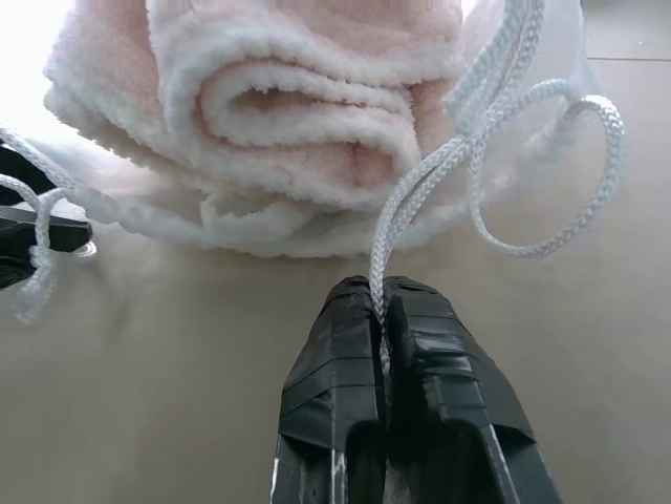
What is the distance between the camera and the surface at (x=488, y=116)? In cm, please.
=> 7.5 centimetres.
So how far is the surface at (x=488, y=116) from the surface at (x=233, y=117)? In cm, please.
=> 5.6 centimetres.
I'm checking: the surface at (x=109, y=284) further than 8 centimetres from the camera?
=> Yes.
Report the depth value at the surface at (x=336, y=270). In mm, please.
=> 131 millimetres.
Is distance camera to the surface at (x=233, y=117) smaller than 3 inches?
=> No.
